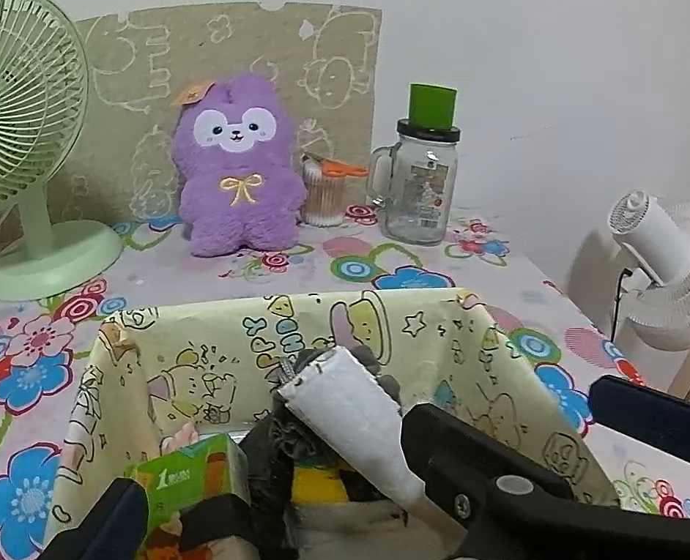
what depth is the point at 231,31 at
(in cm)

49.1 centimeters.

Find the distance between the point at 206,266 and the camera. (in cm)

45.4 centimeters.

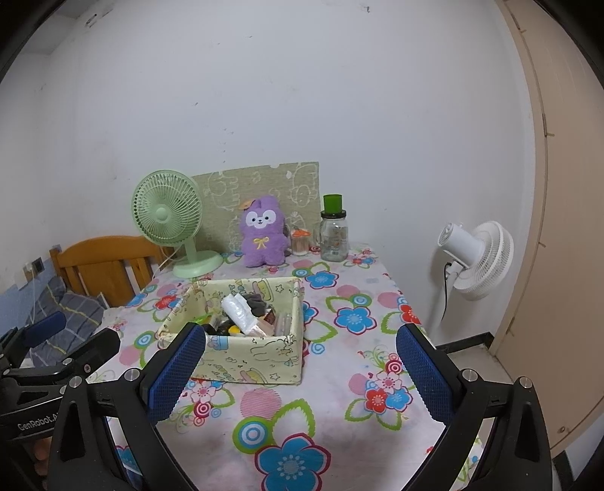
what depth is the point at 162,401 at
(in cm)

6.3 centimeters.

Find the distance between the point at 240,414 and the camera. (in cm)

25.5 centimeters.

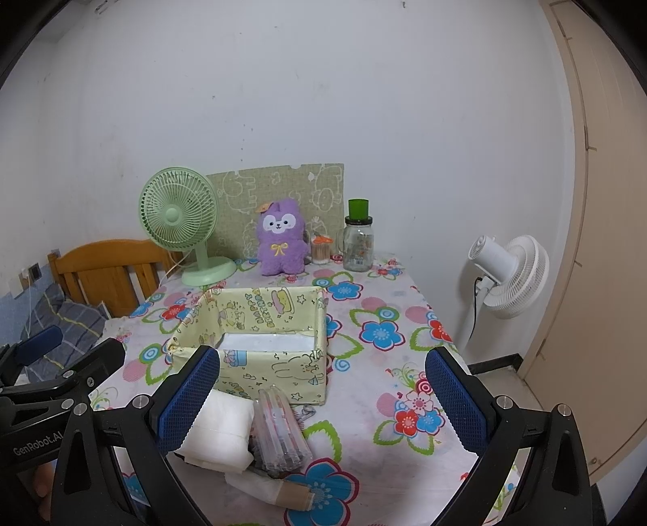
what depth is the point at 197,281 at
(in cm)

63.2 centimeters.

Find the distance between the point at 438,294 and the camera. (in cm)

86.6 centimeters.

